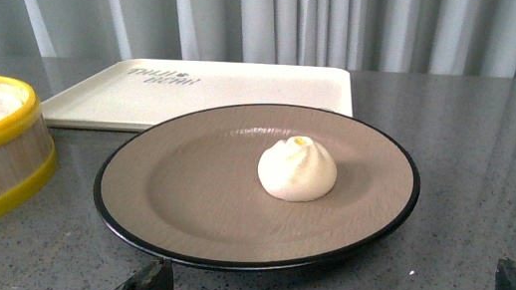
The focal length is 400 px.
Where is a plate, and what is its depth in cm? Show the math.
Pixel: (183, 206)
Opposite edges: (93, 192), (419, 182)
Size in pixels = √((419 - 93)² + (192 - 182)²) = 326 px
Actual size ≈ 21.1 cm
Depth = focal length · actual size / size in pixels = 400 · 21.1 / 326 = 25.9 cm
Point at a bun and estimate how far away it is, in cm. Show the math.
Pixel: (297, 167)
Opposite edges: (263, 187), (330, 154)
Size in pixels = √((330 - 263)² + (187 - 154)²) = 75 px
Actual size ≈ 5.4 cm
Depth = focal length · actual size / size in pixels = 400 · 5.4 / 75 = 28.8 cm
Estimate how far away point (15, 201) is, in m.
0.315
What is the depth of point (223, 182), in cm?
30.8
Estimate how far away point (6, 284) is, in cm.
24.5
